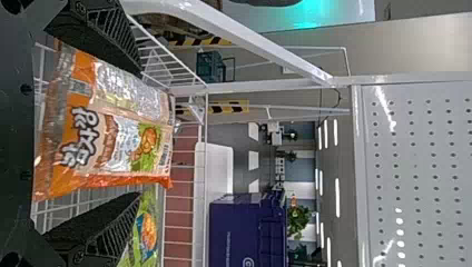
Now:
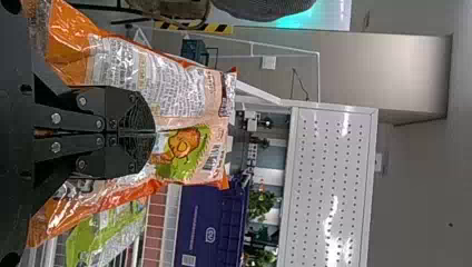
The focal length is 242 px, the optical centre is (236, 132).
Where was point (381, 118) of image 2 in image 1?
hidden
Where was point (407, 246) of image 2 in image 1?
out of view
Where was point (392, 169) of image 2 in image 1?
hidden
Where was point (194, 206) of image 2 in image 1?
[225, 234]
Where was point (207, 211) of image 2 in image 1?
[242, 238]
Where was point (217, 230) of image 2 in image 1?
[256, 260]
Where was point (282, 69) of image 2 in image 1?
hidden
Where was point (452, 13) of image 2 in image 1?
out of view
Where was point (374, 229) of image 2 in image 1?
hidden
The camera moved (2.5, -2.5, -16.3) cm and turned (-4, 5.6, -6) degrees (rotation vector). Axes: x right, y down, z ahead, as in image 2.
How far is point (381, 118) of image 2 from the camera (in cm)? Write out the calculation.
Match in image 1: hidden, so can't triangulate
Estimated depth ≈ 246.8 cm
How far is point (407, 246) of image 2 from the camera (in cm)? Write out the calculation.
Match in image 1: out of view, so can't triangulate
Estimated depth ≈ 229.9 cm
